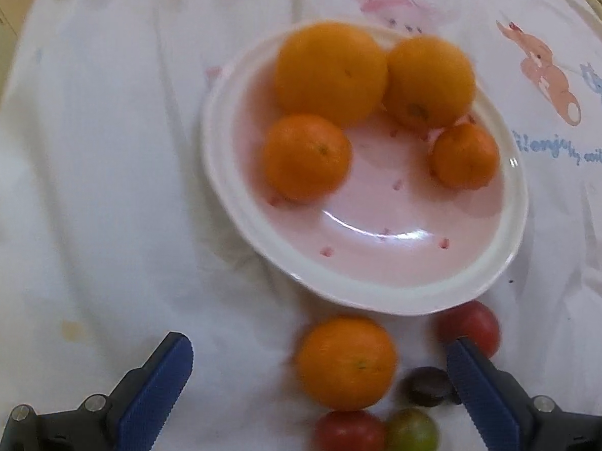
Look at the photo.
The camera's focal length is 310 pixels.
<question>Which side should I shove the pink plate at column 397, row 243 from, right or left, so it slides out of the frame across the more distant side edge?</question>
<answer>right</answer>
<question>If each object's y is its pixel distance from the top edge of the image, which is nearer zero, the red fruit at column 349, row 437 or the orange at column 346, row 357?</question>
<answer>the orange</answer>
